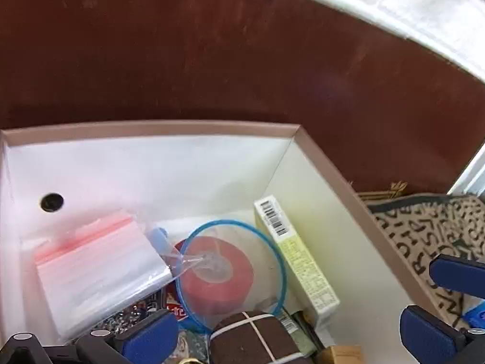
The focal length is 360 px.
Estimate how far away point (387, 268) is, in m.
0.273
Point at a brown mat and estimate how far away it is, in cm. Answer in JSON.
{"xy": [424, 226], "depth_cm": 52.7}
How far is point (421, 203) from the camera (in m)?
0.565
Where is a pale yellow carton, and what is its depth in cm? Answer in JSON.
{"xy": [298, 260], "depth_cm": 29.4}
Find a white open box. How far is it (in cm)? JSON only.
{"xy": [142, 161], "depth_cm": 26.7}
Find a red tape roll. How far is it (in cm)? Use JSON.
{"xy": [218, 279], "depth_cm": 28.3}
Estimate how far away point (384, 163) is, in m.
0.477
